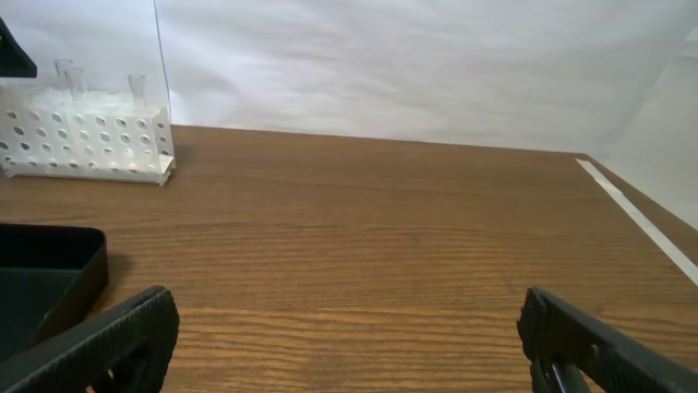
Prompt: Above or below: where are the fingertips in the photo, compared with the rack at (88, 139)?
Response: below

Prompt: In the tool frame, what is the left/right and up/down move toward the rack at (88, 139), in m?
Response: 0.300 m left, 0.057 m down

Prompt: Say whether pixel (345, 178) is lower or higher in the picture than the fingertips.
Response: higher

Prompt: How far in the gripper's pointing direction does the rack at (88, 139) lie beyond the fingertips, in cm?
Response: 30.9 cm

